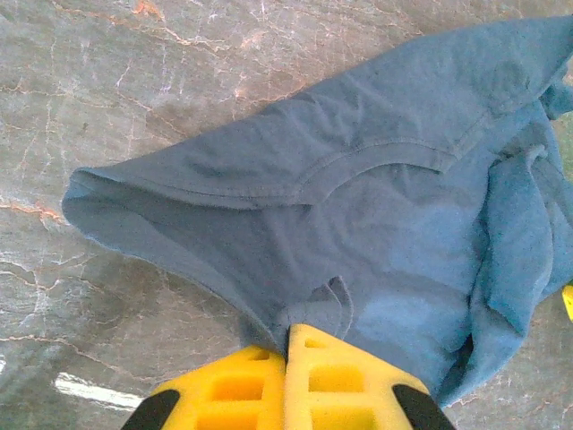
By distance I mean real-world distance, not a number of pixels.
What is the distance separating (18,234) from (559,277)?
1.674ft

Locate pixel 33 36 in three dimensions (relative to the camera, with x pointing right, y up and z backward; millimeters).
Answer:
(-147, 106, -207)

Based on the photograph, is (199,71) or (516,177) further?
(516,177)

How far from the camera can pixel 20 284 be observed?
19.8 centimetres

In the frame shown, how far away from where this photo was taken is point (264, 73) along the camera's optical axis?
0.891ft

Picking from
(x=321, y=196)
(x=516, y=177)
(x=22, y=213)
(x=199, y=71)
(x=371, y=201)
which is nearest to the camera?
(x=22, y=213)

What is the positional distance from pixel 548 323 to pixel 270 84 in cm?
42.7

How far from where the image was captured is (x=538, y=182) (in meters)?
0.392

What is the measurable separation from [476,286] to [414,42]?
0.244 m

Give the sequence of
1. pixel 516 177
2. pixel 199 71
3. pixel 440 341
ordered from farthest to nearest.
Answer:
pixel 516 177 → pixel 440 341 → pixel 199 71

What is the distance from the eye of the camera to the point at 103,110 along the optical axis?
0.726ft

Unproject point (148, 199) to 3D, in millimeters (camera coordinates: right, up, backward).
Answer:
(-85, 10, -223)

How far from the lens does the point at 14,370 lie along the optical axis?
0.196 meters

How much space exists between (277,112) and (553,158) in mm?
348

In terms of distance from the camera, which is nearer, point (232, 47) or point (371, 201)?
point (232, 47)

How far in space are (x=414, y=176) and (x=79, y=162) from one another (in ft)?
0.892

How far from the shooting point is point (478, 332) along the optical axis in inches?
12.87

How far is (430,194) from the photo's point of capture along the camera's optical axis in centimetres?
33.2

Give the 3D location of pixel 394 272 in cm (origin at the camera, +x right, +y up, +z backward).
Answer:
(10.0, -5.1, -31.3)

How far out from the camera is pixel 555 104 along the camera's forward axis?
0.418 metres

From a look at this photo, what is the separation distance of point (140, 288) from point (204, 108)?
130 millimetres

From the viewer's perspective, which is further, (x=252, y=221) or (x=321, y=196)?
(x=321, y=196)

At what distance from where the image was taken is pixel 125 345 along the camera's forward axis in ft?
0.723
